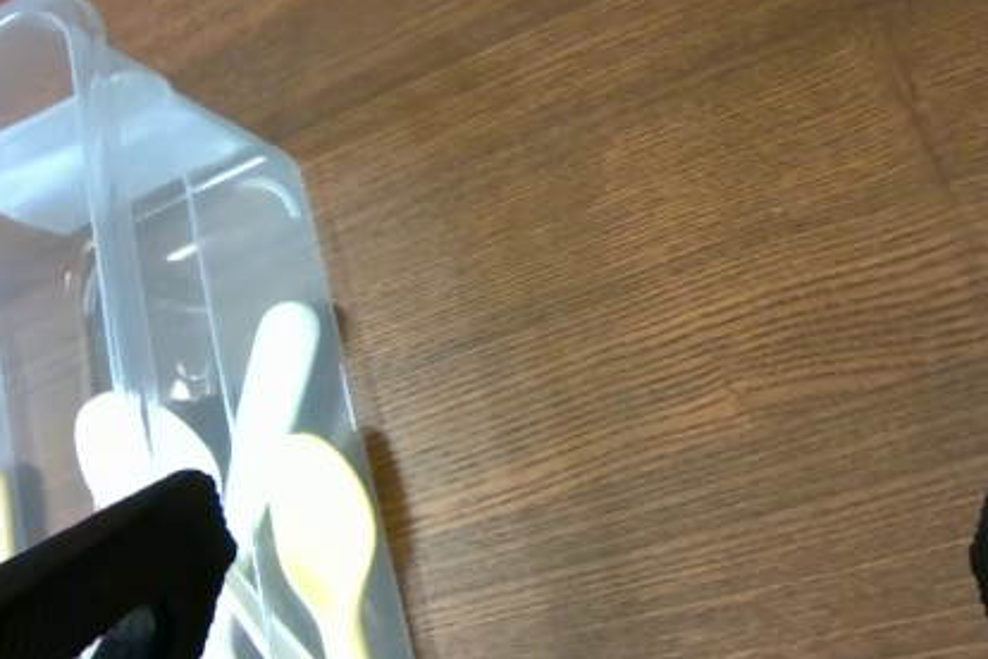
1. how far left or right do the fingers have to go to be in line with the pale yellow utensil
Left 9 cm.
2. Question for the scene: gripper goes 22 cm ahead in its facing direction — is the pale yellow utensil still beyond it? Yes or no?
No.
